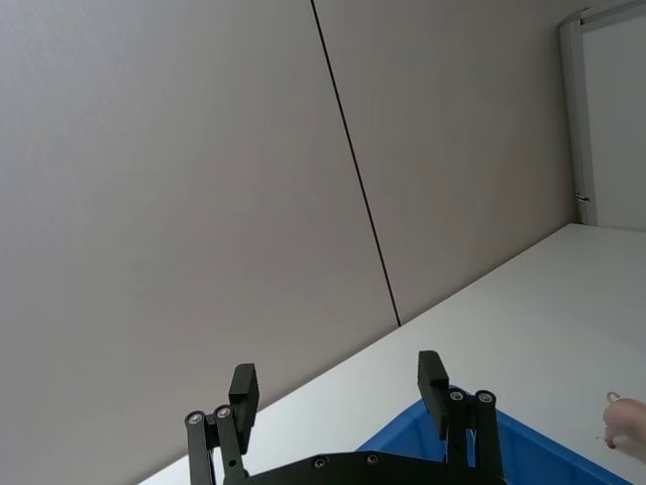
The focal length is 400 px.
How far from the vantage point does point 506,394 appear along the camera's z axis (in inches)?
16.60

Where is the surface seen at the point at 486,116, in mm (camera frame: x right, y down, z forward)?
(254, -189, 625)

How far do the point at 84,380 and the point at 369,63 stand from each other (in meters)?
0.510

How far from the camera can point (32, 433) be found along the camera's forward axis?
412mm

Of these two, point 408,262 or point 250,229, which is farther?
point 408,262

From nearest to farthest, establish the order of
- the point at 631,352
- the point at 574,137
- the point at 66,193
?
the point at 66,193, the point at 631,352, the point at 574,137

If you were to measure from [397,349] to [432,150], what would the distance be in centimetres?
29.2

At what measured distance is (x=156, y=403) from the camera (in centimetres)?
46.6

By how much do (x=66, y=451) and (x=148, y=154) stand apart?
33.4cm

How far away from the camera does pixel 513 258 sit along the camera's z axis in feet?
2.311

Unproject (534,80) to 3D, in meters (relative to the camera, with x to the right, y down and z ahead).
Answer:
(0.350, -0.260, 0.657)

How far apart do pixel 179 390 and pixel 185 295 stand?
118 mm

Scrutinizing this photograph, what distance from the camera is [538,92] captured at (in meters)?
0.666

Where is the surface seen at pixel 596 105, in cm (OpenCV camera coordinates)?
(43.6, -21.1, 63.3)

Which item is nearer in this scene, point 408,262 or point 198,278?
point 198,278

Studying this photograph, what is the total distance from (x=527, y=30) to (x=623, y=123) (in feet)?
0.685

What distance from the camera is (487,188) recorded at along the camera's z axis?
651 millimetres

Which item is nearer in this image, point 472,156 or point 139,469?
point 139,469

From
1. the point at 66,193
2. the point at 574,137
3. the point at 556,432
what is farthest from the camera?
the point at 574,137

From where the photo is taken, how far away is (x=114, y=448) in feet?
1.478

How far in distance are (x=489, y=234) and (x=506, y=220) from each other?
4.5 centimetres

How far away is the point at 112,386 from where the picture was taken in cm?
44.1

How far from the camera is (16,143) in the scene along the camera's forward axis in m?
0.372
